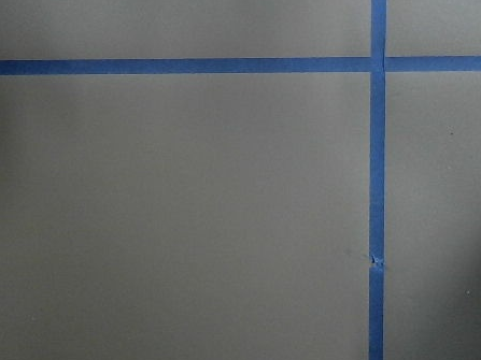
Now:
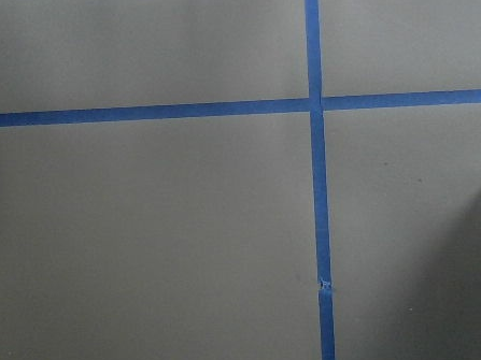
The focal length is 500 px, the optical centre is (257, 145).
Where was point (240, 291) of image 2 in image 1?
[284, 265]
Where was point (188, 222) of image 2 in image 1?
[231, 188]
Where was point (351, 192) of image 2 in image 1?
[411, 163]
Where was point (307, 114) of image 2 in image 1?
[367, 75]
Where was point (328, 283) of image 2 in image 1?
[381, 260]
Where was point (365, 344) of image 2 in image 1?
[416, 326]
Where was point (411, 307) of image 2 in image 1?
[469, 290]
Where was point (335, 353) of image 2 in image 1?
[383, 334]
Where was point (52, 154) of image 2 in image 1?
[84, 107]
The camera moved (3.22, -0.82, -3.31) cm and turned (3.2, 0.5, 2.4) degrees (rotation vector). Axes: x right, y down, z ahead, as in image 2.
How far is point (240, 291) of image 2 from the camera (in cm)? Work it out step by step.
Same point in image 1: (284, 265)
Lens distortion: small
Corrected for the turn = (284, 265) rotated by (-3.2, -0.5, -2.4) degrees = (286, 294)
Parallax in x = 286 - 240 = 46 px
Pixels from centre = 286 - 257 = 29 px
Depth = (focal length * move right - pixels from centre * move ahead) / parallax = (500 * 3.22 - 29 * (-3.31)) / 46 = (1610 - (-95.99)) / 46 = 1705.99 / 46 = 37.1 cm
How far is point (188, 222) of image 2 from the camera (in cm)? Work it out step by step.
Same point in image 1: (231, 188)
Lens distortion: small
Corrected for the turn = (231, 188) rotated by (-3.2, -0.5, -2.4) degrees = (229, 217)
Parallax in x = 229 - 188 = 41 px
Pixels from centre = 229 - 257 = -28 px
Depth = (focal length * move right - pixels from centre * move ahead) / parallax = (500 * 3.22 - (-28) * (-3.31)) / 41 = (1610 - 92.68) / 41 = 1517.32 / 41 = 37.0 cm
